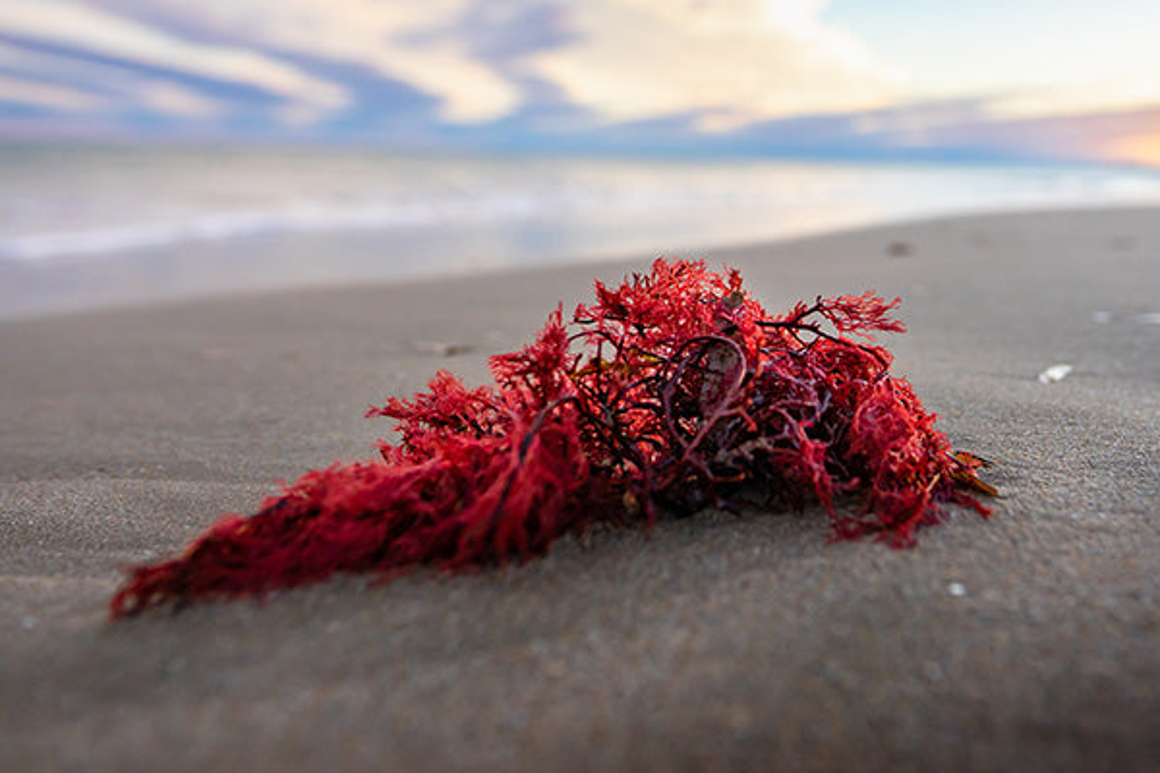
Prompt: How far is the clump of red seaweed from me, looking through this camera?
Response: 262mm

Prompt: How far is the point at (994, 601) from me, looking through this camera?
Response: 219mm

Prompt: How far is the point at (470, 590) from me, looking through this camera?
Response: 229mm

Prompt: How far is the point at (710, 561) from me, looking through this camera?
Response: 238mm

